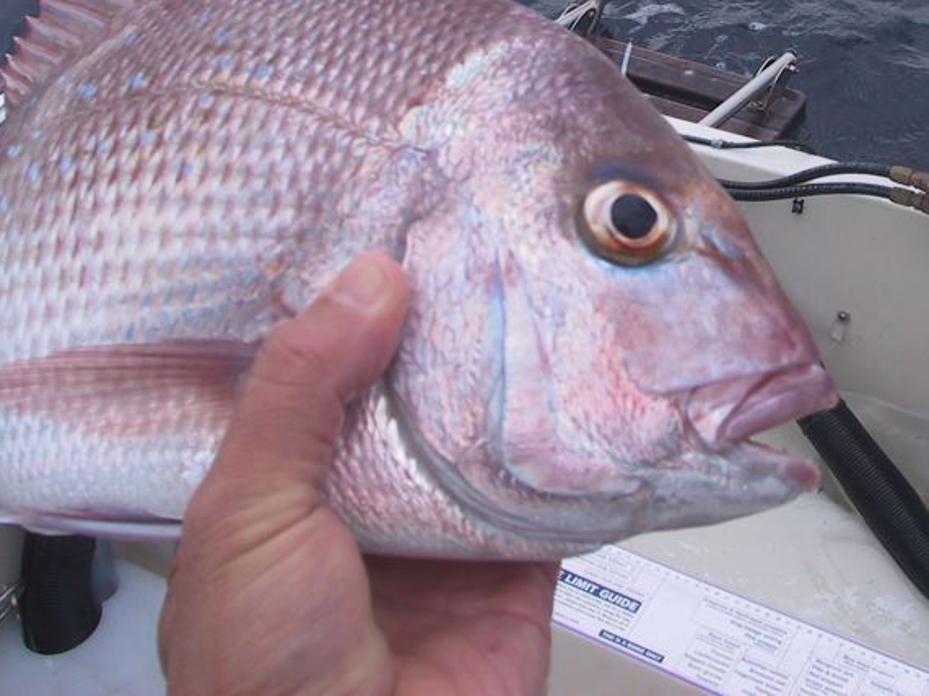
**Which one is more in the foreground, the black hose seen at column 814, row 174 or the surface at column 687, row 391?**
surface at column 687, row 391

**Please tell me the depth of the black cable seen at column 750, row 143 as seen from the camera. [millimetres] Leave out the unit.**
1293

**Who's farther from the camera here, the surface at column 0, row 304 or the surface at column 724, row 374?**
surface at column 0, row 304

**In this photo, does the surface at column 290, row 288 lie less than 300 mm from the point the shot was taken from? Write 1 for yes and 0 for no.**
0

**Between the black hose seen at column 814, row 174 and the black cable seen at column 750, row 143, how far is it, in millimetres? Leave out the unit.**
105

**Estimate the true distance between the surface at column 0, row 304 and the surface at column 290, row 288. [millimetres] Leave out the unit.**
165

